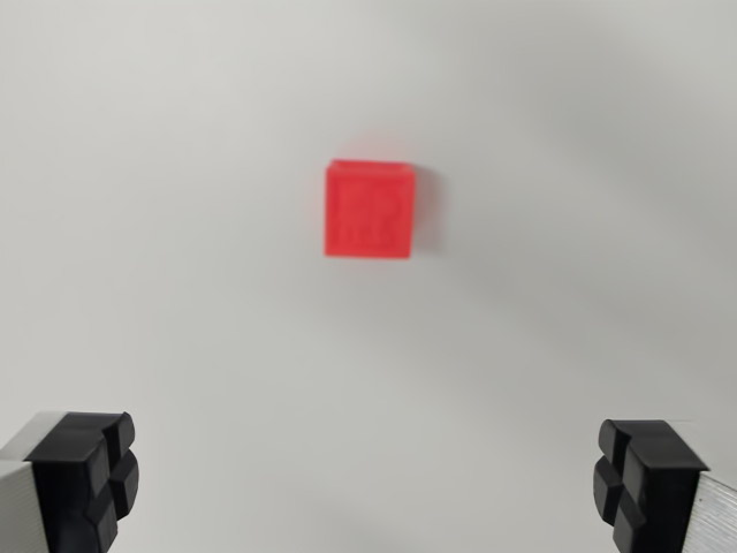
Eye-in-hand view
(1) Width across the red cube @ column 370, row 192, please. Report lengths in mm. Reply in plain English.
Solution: To grasp the red cube @ column 370, row 192, the gripper must open about 53 mm.
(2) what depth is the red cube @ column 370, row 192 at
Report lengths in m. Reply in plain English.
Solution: Looking through the camera, the red cube @ column 370, row 192 is about 0.352 m away.
